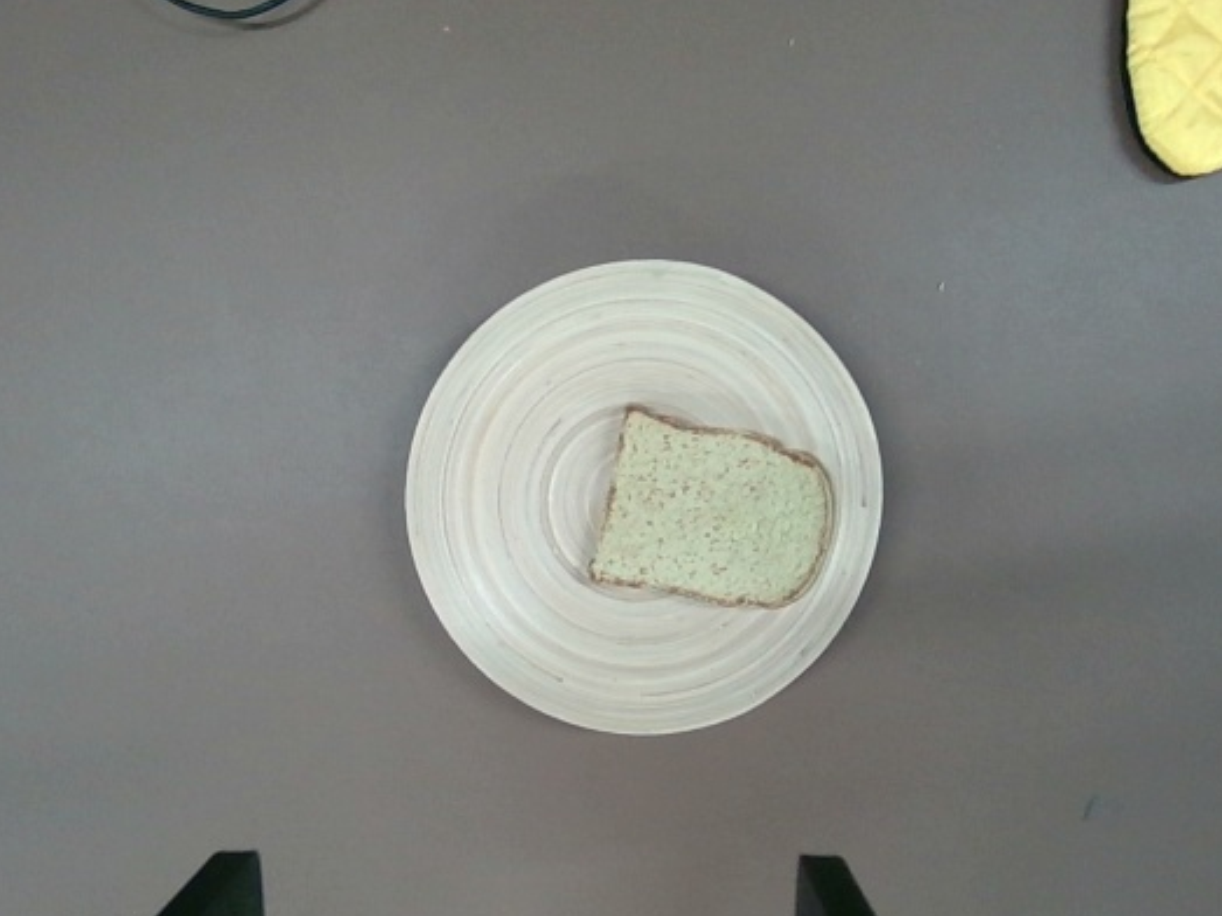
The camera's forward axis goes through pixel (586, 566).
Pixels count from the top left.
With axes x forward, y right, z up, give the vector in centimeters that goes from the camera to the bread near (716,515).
(57.9, 8.2, 3.3)

